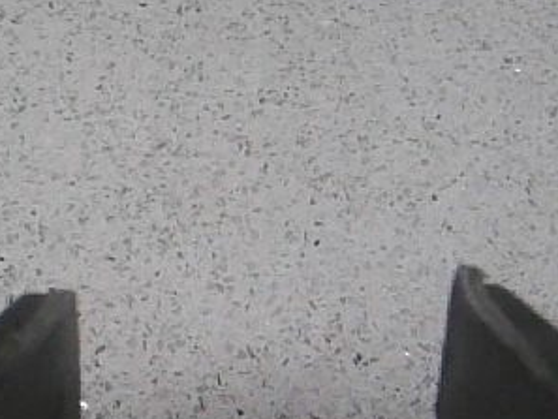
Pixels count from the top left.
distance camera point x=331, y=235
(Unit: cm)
30.0 cm
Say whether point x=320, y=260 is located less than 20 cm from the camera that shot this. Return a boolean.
false
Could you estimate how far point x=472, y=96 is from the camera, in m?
0.328 m
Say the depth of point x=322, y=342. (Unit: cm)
28.4 cm
